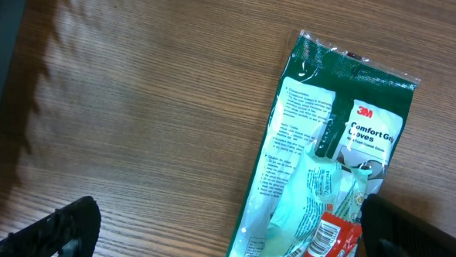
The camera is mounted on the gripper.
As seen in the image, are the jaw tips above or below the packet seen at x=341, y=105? below
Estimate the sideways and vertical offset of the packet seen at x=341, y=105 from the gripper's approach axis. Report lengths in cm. 10.7 centimetres to the right, 2.0 centimetres down
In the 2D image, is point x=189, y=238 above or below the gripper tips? below
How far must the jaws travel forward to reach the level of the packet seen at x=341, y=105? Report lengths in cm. 15.3 centimetres
